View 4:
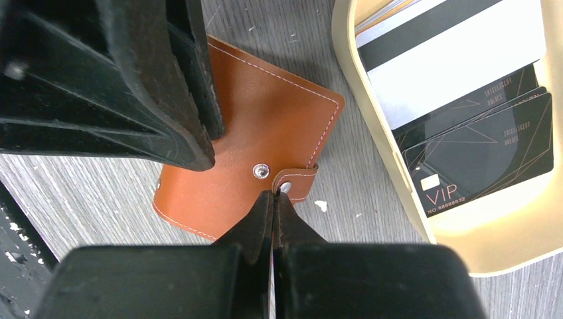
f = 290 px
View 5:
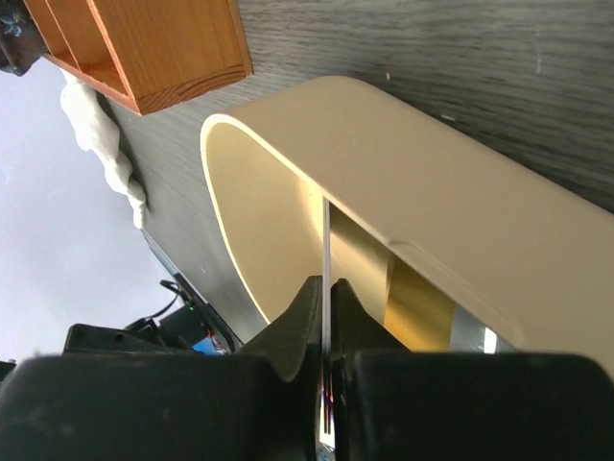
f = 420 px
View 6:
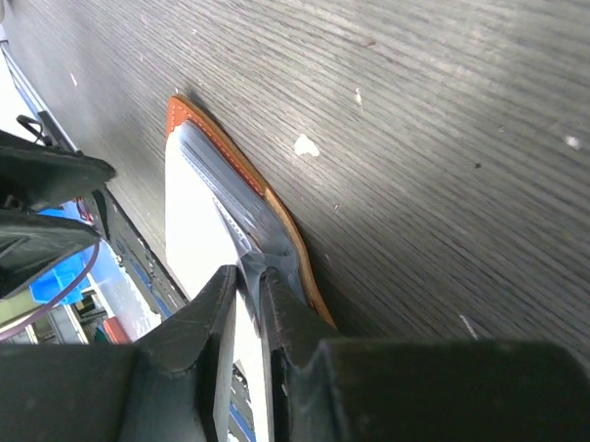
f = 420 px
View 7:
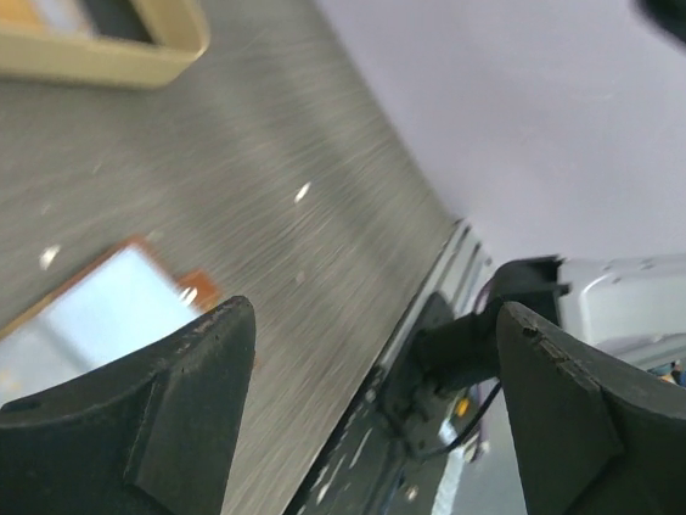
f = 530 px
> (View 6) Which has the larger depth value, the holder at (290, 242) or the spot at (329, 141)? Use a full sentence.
Out of the holder at (290, 242) and the spot at (329, 141), the one further from the camera is the holder at (290, 242).
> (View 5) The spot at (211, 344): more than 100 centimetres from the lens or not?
No
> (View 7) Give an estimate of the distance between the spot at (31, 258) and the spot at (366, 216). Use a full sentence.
As the crow flies, the spot at (31, 258) to the spot at (366, 216) is 32.8 centimetres.
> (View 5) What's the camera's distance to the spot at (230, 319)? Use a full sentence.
Looking through the camera, the spot at (230, 319) is about 52.9 centimetres away.
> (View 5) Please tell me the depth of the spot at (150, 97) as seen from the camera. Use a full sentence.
By my estimate, the spot at (150, 97) is 15.3 centimetres from the camera.
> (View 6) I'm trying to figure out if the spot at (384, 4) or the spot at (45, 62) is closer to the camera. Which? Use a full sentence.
Checking the spot at (384, 4) against the spot at (45, 62), the one with less depth is the spot at (384, 4).
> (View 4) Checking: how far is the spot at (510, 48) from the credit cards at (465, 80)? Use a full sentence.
The Euclidean distance from the spot at (510, 48) to the credit cards at (465, 80) measures 2.5 centimetres.
